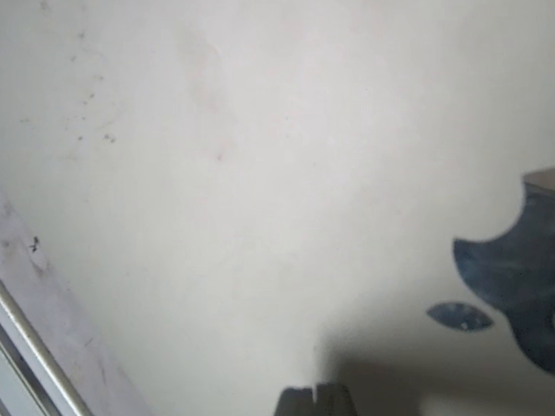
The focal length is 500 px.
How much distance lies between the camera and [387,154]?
8.5 cm

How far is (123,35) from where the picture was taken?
0.11 metres

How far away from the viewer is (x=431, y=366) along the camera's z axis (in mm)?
99

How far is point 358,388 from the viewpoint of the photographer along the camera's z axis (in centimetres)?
10.9

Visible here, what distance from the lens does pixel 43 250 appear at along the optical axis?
0.16 m

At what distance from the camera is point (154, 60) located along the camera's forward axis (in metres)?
0.11

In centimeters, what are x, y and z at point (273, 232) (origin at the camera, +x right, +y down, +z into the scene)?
(0.0, 0.4, 10.4)

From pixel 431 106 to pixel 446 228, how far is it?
2.1 cm

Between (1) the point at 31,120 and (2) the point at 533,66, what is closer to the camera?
(2) the point at 533,66

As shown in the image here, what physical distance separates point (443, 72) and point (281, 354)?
0.07 meters

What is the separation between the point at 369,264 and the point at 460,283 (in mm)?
17

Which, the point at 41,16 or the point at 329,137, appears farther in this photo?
the point at 41,16

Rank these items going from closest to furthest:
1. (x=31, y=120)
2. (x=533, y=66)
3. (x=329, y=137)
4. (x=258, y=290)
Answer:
(x=533, y=66), (x=329, y=137), (x=258, y=290), (x=31, y=120)

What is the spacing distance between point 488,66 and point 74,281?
5.04 inches

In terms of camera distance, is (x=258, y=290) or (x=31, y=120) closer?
(x=258, y=290)

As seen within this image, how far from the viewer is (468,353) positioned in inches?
3.70

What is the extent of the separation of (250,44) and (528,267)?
0.201 feet

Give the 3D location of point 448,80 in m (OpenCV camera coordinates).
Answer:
(0.027, -0.019, 0.075)

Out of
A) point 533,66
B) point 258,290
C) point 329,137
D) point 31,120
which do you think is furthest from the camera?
point 31,120

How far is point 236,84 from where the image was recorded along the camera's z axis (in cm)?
9.6

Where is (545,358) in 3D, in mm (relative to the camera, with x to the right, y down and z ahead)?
(47, 24, 87)

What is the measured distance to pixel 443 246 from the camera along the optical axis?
0.09 m

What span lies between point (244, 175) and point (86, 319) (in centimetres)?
9.4
